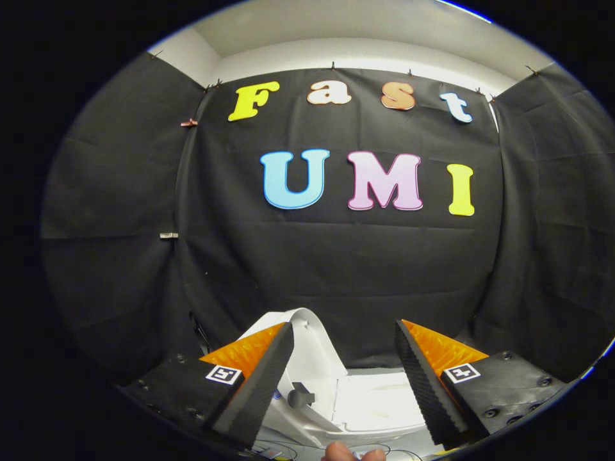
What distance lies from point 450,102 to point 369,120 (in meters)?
0.607

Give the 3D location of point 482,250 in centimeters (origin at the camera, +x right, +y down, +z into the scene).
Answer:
(91.5, 11.6, 82.7)

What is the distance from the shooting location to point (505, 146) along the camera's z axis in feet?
2.418

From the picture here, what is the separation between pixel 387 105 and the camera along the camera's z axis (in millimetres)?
889

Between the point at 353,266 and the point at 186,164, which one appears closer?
the point at 353,266

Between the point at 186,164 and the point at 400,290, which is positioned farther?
the point at 186,164

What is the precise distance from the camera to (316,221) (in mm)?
907

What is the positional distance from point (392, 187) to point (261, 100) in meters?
0.929

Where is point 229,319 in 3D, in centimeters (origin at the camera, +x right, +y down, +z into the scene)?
(-45.4, 54.4, 101.1)

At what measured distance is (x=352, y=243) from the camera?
88.9cm

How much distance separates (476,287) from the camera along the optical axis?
0.841 m

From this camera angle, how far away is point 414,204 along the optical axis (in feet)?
2.836

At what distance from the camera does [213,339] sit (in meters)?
0.982

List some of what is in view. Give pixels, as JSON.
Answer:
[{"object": "small dark knob", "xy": [297, 397]}, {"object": "white toilet lid", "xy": [310, 346]}]

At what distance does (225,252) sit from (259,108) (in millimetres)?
898

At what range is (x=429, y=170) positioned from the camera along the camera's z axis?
2.825ft

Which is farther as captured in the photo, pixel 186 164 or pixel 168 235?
pixel 186 164

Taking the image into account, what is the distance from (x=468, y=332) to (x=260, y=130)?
1.846 meters
